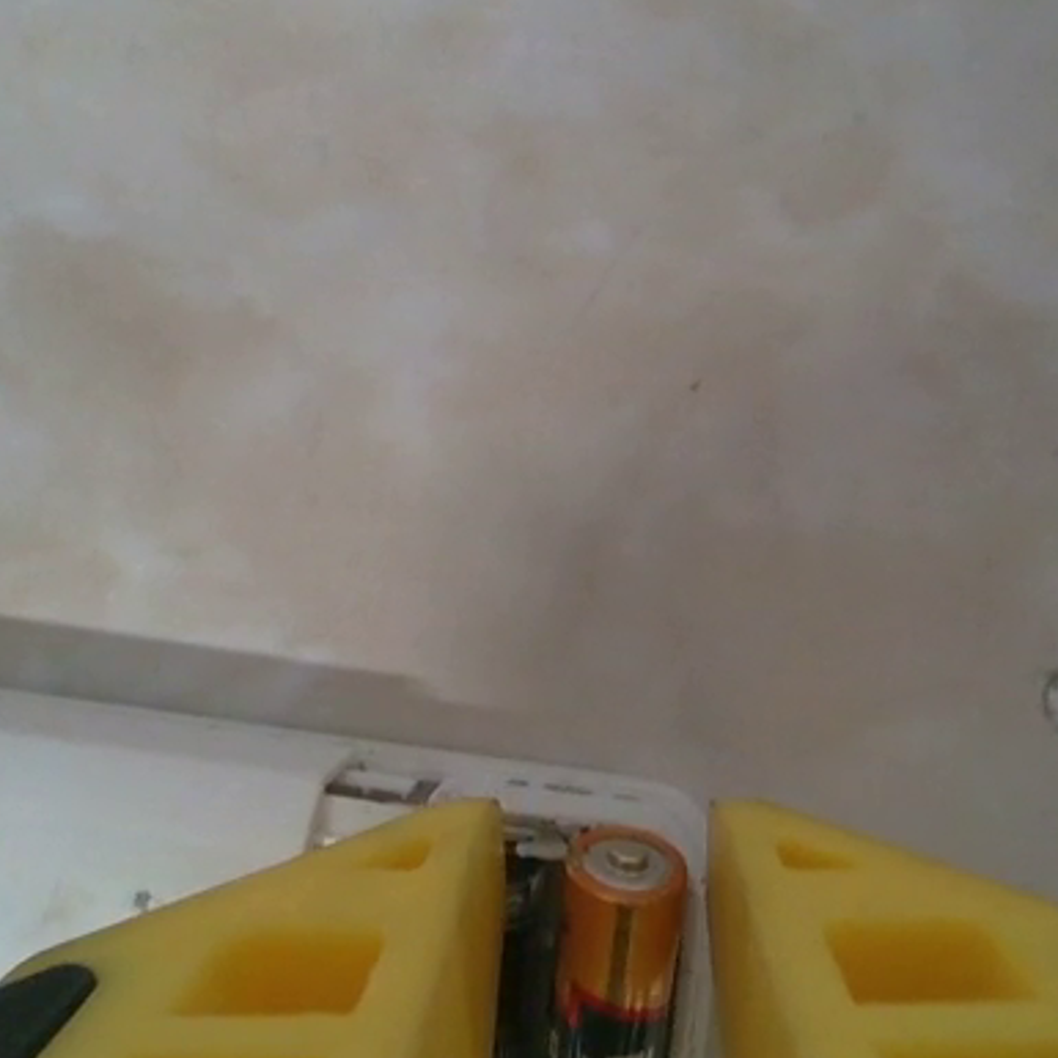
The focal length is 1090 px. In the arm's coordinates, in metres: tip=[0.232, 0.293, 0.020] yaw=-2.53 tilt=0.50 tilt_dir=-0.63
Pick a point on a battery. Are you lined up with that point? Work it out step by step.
Battery: at (619, 952)
Going straight down, the gripper lands at: (606, 854)
Error right in the picture ≈ 0.002 m
Error up in the picture ≈ -0.005 m
Picture right, in the arm's axes = (cos(yaw), sin(yaw)) = (cos(-2.53), sin(-2.53)) = (-0.819, -0.574)
Picture up, in the arm's axes = (-sin(yaw), cos(yaw)) = (0.574, -0.819)
Move = error right × picture right + error up × picture up = 0.002 × (-0.819, -0.574) + (-0.005) × (0.574, -0.819) = (-0.005, 0.003) m
Target = tip + move = (0.232, 0.293) + (-0.005, 0.003) = (0.227, 0.296) m
Length of the move = √((-0.005)² + 0.003²) = 0.006 m
Lined up (within 0.02 m)? 0.006 < 0.02, so yes
